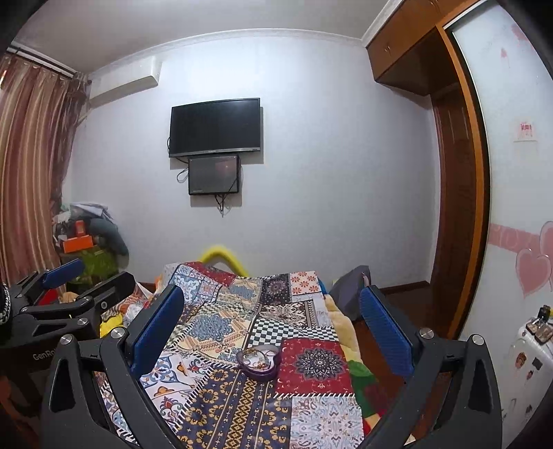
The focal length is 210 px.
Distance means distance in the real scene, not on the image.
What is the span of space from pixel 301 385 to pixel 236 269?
54.04 inches

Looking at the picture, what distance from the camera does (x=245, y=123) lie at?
4.798 ft

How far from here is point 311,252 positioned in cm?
170.4

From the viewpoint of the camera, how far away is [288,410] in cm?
27.5

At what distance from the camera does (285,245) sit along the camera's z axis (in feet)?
5.538

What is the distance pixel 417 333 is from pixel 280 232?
1.600 meters

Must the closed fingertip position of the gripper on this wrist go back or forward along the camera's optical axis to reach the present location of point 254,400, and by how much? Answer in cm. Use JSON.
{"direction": "forward", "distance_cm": 18.1}

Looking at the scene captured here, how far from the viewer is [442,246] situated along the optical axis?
155.4 cm

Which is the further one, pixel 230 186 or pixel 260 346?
pixel 230 186

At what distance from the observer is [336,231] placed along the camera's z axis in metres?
1.681

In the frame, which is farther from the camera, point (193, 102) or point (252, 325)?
point (193, 102)

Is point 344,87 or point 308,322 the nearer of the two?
point 308,322

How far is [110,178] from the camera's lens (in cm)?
154.3

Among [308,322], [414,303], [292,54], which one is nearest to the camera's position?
[308,322]

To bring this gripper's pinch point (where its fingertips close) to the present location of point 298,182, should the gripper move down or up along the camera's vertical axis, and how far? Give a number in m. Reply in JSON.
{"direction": "up", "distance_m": 0.395}

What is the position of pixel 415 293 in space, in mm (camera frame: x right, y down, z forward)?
(1486, 655, 1727)

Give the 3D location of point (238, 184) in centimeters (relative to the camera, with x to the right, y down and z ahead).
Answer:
(-22.5, -32.5, 154.1)

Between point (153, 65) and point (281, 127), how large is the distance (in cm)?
134.2

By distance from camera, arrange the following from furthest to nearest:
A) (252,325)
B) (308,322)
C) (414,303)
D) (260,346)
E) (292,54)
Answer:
(414,303)
(292,54)
(308,322)
(252,325)
(260,346)

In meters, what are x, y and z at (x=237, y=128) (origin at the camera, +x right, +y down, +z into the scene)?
(-0.239, -0.754, 1.466)

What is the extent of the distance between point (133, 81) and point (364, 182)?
2.245 m

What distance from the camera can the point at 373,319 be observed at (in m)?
0.101

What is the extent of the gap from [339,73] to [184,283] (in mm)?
1985

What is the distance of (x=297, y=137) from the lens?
155.2cm

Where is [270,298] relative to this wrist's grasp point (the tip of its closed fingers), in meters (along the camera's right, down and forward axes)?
(0.003, 0.266, 0.767)

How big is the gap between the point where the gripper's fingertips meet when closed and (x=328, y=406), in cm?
32.9

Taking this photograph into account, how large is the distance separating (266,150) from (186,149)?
0.626m
